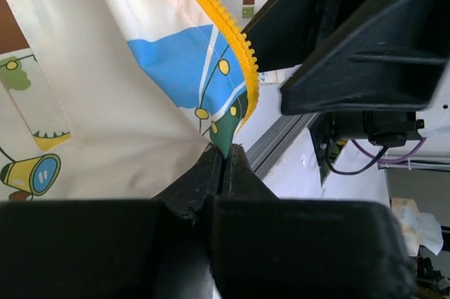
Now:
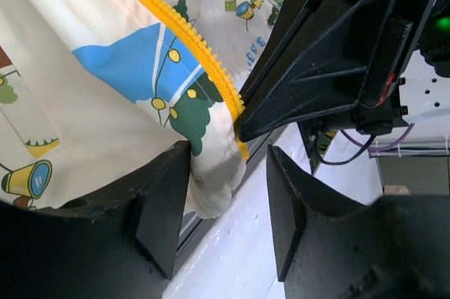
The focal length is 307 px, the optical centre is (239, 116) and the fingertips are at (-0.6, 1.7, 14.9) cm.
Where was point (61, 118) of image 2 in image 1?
[76, 111]
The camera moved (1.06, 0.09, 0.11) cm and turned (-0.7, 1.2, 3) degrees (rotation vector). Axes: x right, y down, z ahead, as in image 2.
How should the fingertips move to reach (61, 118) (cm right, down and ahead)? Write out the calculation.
Match in image 1: (76, 111)
Lens distortion: small
Without the rotation = (76, 111) rotated by (0.7, -1.2, -3) degrees = (68, 116)
Parallax in x = 68 - 61 = 7 px, too small to triangulate
Estimated depth ≈ 17.9 cm
Right of the camera = (x - centre x) × depth / focal length = (61 - 239) × 17.9 / 307 = -10.4 cm
Down from the camera = (y - centre y) × depth / focal length = (118 - 116) × 17.9 / 307 = 0.1 cm
From the fingertips = (right, down, depth) - fingertips = (-10.4, 0.1, 17.9) - (-0.6, 1.7, 14.9) = (-9.8, -1.6, 3.0) cm
Between the fingers? no
